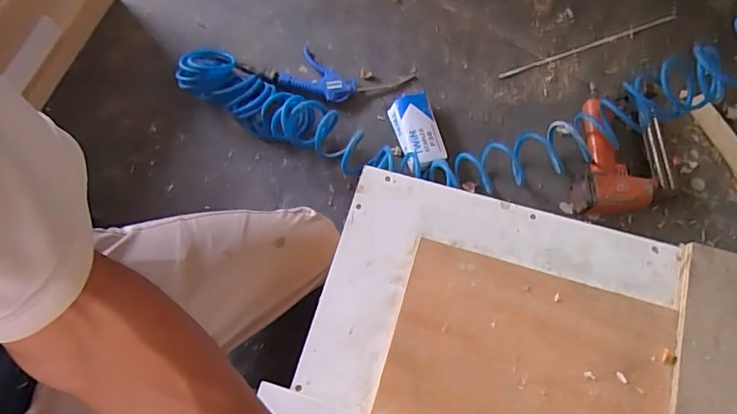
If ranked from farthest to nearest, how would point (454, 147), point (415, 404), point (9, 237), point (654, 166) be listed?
1. point (454, 147)
2. point (654, 166)
3. point (415, 404)
4. point (9, 237)

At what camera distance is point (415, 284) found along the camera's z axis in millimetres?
542

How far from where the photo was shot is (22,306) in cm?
24.6

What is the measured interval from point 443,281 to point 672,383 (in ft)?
0.787

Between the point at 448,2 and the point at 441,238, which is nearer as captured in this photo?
the point at 441,238

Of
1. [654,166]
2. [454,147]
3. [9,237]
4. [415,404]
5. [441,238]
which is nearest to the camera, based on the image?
[9,237]

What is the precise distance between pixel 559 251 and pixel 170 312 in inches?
16.05

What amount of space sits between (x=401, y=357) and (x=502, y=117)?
1.659ft

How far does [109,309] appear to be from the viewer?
0.284 m

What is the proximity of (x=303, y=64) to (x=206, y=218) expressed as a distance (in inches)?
16.21

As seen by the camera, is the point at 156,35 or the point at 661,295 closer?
the point at 661,295

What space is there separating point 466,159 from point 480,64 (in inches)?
7.99

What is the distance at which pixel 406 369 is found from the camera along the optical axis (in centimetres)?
51.2

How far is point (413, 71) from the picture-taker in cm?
89.4

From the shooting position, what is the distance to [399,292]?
0.544 meters

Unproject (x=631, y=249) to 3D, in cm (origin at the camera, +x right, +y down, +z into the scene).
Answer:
(28.9, 4.7, 55.4)

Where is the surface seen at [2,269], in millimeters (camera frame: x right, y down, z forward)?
(-169, 29, 232)

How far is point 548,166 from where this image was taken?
0.818 meters

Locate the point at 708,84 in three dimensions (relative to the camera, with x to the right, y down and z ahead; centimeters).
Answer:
(44.7, -16.1, 66.2)

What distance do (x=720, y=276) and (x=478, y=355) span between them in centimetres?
26.0

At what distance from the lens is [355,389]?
51.6 cm

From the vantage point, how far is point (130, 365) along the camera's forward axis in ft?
0.991

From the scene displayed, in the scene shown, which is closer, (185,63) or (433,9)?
(185,63)
